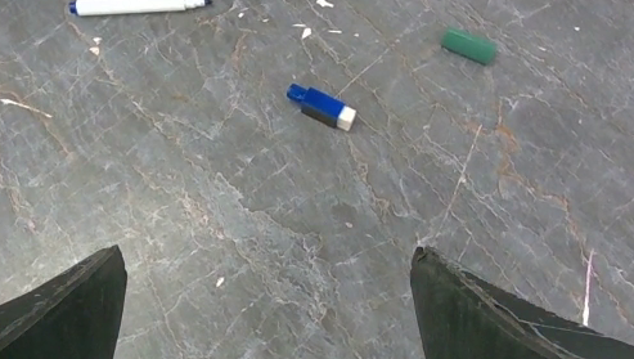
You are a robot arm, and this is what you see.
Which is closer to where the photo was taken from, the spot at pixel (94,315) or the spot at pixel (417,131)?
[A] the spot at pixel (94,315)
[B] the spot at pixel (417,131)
[A]
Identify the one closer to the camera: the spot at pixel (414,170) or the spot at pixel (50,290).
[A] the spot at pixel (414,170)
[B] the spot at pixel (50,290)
[B]
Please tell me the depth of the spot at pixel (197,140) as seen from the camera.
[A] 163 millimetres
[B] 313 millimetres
[B]
